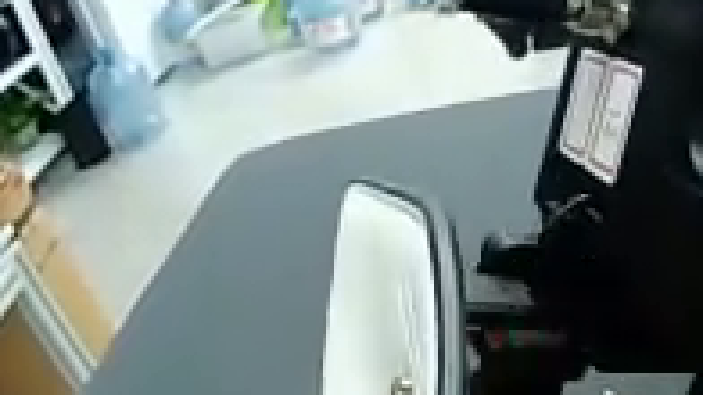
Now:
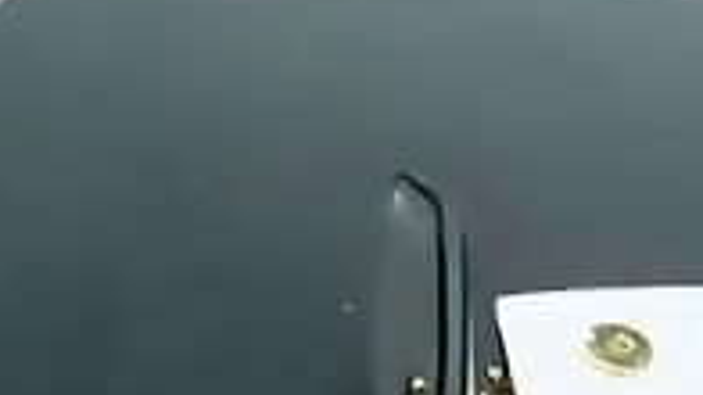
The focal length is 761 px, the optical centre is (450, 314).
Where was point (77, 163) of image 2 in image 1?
[286, 373]
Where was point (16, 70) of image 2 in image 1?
[227, 277]
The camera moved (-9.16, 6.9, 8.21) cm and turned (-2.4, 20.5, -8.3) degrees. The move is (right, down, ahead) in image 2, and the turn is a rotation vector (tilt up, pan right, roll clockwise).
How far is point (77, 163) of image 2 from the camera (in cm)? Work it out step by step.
Match in image 1: (286, 373)
Lens distortion: too large to triangulate
Estimated depth: about 35.4 cm
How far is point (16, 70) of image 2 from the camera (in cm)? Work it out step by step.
Match in image 1: (227, 277)
Lens distortion: too large to triangulate
Estimated depth: about 44.0 cm
